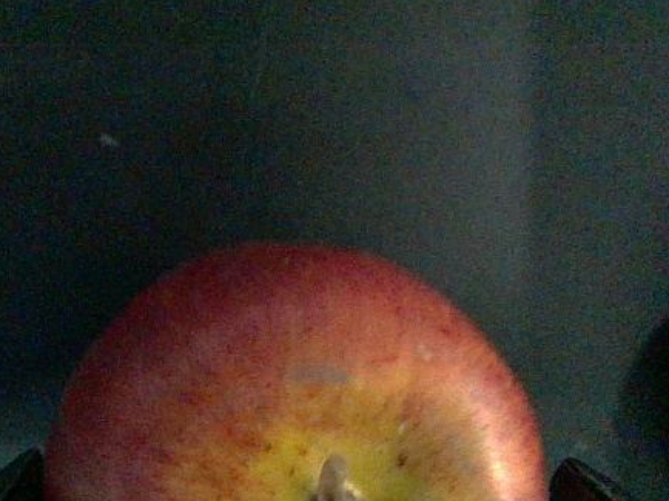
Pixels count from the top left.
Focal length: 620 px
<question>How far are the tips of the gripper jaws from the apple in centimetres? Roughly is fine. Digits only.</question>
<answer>3</answer>
